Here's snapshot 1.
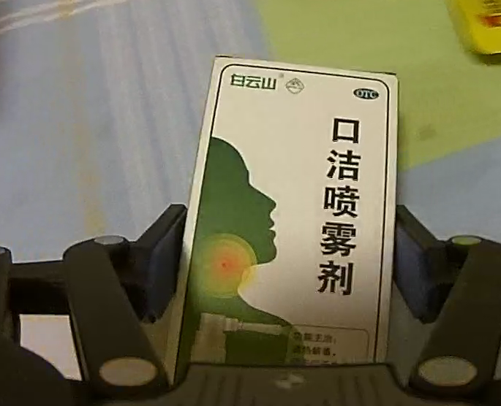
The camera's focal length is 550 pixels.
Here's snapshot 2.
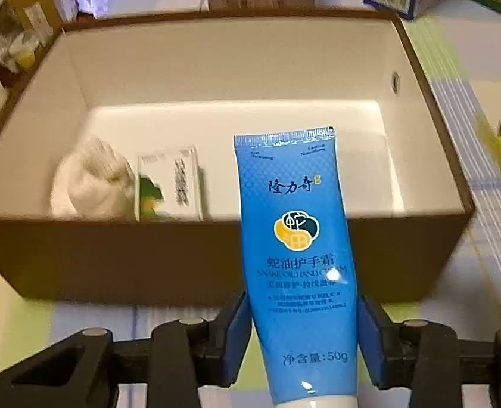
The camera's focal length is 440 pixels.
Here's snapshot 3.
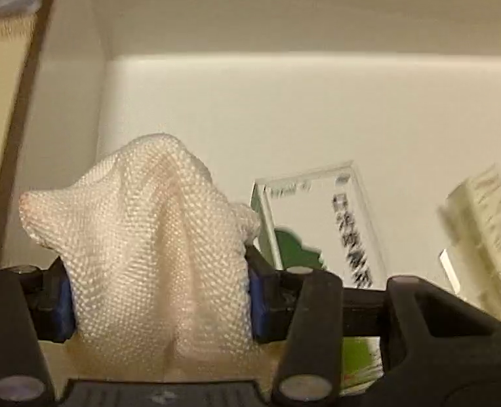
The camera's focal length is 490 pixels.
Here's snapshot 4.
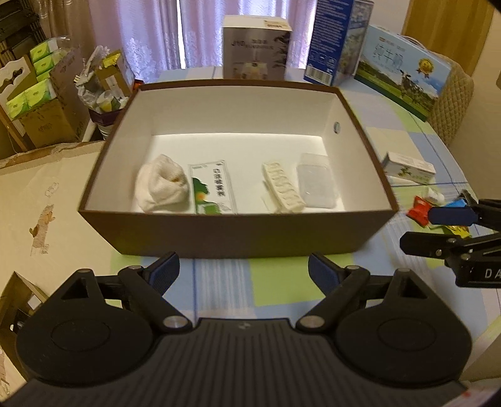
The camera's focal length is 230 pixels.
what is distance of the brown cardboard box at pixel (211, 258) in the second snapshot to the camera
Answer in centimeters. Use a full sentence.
From the lens, the brown cardboard box at pixel (211, 258) in the second snapshot is about 27.1 cm away.

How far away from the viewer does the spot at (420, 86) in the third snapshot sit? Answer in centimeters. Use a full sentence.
Along the camera's viewing axis, the spot at (420, 86) in the third snapshot is 31.7 cm out.

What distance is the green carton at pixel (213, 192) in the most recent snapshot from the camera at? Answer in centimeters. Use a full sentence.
The green carton at pixel (213, 192) in the most recent snapshot sits 31.6 cm from the camera.

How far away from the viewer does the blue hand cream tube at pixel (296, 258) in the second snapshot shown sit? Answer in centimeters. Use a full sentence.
Looking through the camera, the blue hand cream tube at pixel (296, 258) in the second snapshot shown is about 16.0 cm away.

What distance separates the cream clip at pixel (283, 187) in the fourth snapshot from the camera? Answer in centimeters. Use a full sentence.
The camera sees the cream clip at pixel (283, 187) in the fourth snapshot at a depth of 31.2 cm.

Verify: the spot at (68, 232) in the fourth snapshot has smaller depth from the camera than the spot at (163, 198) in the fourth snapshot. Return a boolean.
False

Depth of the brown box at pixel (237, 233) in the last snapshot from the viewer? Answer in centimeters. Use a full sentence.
The brown box at pixel (237, 233) in the last snapshot sits 22.9 cm from the camera.

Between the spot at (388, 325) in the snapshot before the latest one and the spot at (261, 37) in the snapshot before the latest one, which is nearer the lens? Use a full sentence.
For the spot at (261, 37) in the snapshot before the latest one versus the spot at (388, 325) in the snapshot before the latest one, closer to the camera is the spot at (388, 325) in the snapshot before the latest one.

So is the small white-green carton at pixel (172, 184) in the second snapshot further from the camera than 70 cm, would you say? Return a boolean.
False

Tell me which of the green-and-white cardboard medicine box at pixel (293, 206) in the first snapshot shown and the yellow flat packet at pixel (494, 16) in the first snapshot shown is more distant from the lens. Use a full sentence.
Checking the green-and-white cardboard medicine box at pixel (293, 206) in the first snapshot shown against the yellow flat packet at pixel (494, 16) in the first snapshot shown, the farther from the camera turns out to be the yellow flat packet.

